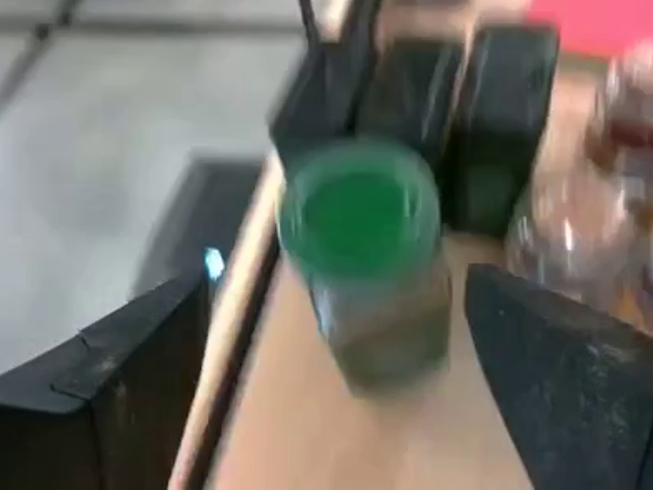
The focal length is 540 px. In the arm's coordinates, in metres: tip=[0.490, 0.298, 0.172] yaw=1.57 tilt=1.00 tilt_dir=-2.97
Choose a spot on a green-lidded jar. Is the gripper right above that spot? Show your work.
Green-lidded jar: at (363, 265)
Where the gripper would land: (403, 426)
Offset right in the image: about 0.003 m
Offset up in the image: about 0.014 m
Image right, in the arm's axes = (cos(yaw), sin(yaw)) = (cos(1.57), sin(1.57)) = (0.001, 1.000)
Image up, in the arm's axes = (-sin(yaw), cos(yaw)) = (-1.000, 0.001)
Move = offset right * image right + offset up * image up = 0.003 * (0.001, 1.000) + 0.014 * (-1.000, 0.001) = (-0.014, 0.003) m
Goal = tip + move = (0.490, 0.298) + (-0.014, 0.003) = (0.476, 0.301) m
Length of the move = sqrt((-0.014)^2 + 0.003^2) = 0.014 m
Lined up (within 0.02 m)? 0.014 < 0.02, so yes
